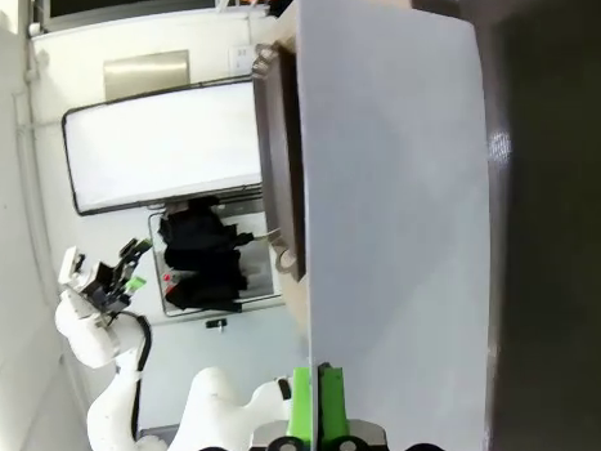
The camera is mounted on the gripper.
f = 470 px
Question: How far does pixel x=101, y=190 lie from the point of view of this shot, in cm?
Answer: 394.5 cm

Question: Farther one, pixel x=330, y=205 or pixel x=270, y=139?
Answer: pixel x=270, y=139

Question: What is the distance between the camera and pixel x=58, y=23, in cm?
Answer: 378.1 cm

